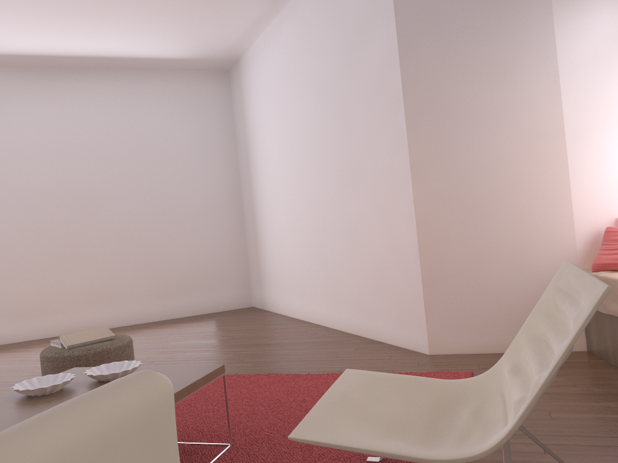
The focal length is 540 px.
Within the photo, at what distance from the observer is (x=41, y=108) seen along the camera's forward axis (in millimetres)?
6444

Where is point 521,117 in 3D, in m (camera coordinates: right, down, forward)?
(1.40, -0.75, 3.53)

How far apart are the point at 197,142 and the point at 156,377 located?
652 cm

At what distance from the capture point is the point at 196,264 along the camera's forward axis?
7.05 metres

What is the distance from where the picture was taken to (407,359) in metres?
3.70

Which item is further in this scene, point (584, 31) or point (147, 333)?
point (147, 333)

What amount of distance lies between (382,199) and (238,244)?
11.5ft

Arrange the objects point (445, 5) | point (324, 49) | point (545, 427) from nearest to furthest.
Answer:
point (545, 427), point (445, 5), point (324, 49)

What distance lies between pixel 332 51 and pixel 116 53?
296 centimetres

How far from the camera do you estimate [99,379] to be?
2332mm

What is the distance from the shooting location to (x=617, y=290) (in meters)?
2.90

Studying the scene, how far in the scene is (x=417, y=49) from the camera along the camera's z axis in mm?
3727

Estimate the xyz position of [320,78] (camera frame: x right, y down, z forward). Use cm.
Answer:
(10, -140, 489)

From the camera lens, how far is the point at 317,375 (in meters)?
3.50

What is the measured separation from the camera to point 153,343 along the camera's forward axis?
531 centimetres

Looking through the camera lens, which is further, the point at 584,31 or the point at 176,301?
the point at 176,301

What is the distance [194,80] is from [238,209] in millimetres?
1810

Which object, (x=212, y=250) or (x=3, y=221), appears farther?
(x=212, y=250)

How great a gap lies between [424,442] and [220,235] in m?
5.81

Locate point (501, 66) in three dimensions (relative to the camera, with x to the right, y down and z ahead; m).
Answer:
(1.28, -1.10, 3.56)

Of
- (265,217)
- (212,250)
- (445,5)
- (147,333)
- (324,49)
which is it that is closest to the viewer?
(445,5)

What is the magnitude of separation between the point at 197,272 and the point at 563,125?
16.1 feet

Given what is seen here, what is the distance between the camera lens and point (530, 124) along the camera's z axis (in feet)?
11.5
